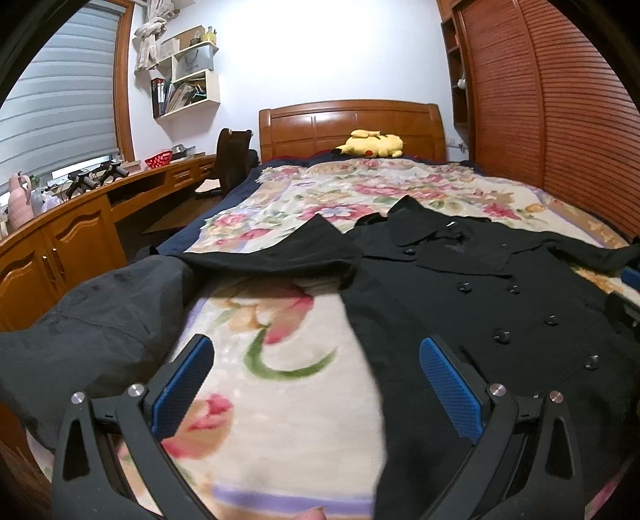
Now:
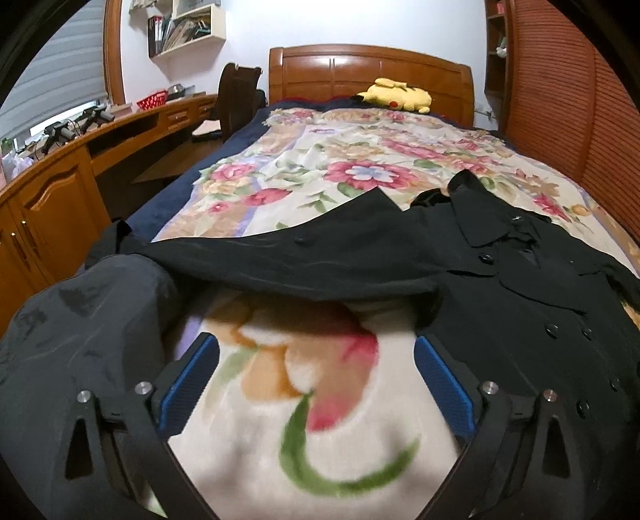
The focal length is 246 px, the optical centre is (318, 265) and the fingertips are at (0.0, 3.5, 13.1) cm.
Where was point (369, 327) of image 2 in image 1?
[309, 293]
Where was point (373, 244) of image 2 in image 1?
[313, 247]
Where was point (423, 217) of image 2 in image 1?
[359, 232]
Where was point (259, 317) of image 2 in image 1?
[242, 293]
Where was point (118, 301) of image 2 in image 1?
[158, 275]
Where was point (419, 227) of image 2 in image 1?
[349, 237]
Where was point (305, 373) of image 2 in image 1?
[266, 315]
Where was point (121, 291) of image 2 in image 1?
[160, 270]
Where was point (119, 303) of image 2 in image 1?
[159, 275]
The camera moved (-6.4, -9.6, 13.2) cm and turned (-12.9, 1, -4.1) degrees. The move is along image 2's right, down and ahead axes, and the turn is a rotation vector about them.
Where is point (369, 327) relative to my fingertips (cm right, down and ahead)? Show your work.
Match in image 1: (309, 293)
Lens distortion: small
With the camera's turn undone = (309, 293) rotated by (12.9, -1, 4.1) degrees = (305, 237)
Shift in y = 237 - 327 = -90 px
Pixels from centre = 237 - 265 = -28 px
Depth = (focal length × move down - pixels from centre × move ahead) / shift = (246 × (-9.6) - (-28) × 13.2) / (-90) = (-2361.6 - (-369.6)) / (-90) = -1992 / (-90) = 22.1 cm
Right of the camera ≈ 4.8 cm
Down from the camera ≈ 5.7 cm
Offset = (right, down, depth) - fingertips = (4.8, 5.7, 22.1) - (0.0, 3.5, 13.1) = (4.8, 2.2, 9.0) cm
Between the fingers? no
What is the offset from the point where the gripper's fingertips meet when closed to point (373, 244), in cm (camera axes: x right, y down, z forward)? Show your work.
Match in image 1: (313, 247)
Lens distortion: small
With the camera's turn undone = (313, 247) rotated by (12.9, -1, 4.1) degrees = (312, 189)
Shift in x = 312 - 373 = -61 px
Pixels from centre = 312 - 318 = -6 px
Depth = (focal length × move right - pixels from centre × move ahead) / shift = (246 × (-6.4) - (-6) × 13.2) / (-61) = (-1574.4 - (-79.2)) / (-61) = -1495.2 / (-61) = 24.5 cm
Right of the camera ≈ 5.6 cm
Down from the camera ≈ -2.2 cm
Offset = (right, down, depth) - fingertips = (5.6, -2.2, 24.5) - (0.0, 3.5, 13.1) = (5.6, -5.7, 11.4) cm
Between the fingers? no
